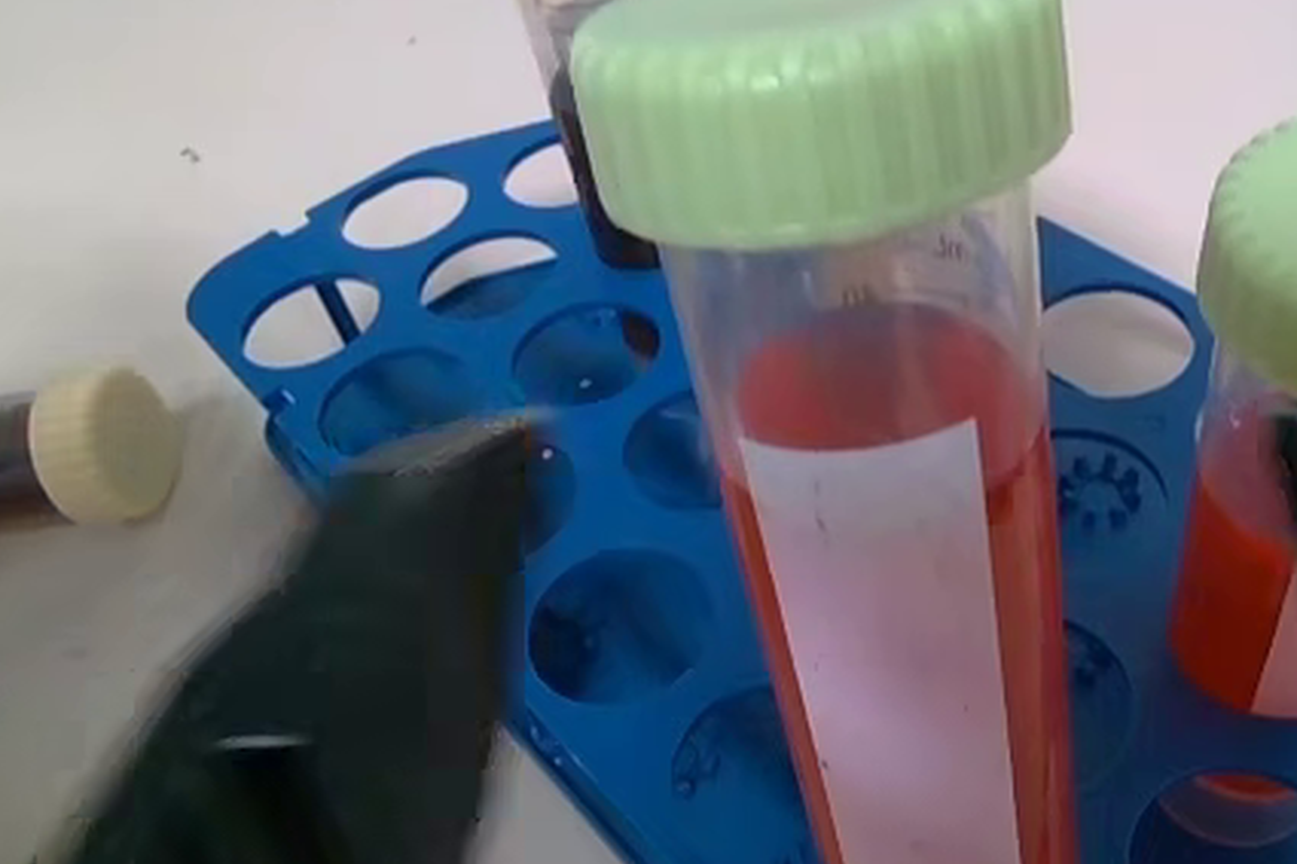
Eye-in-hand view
1. Could you figure out which of the cream cap located at (x=117, y=447) and the red tube located at (x=1243, y=590) is farther away?
The cream cap
2. The cream cap located at (x=117, y=447): how wide? In millimetres, please. Say it as you would aloud.
Thirty-one millimetres
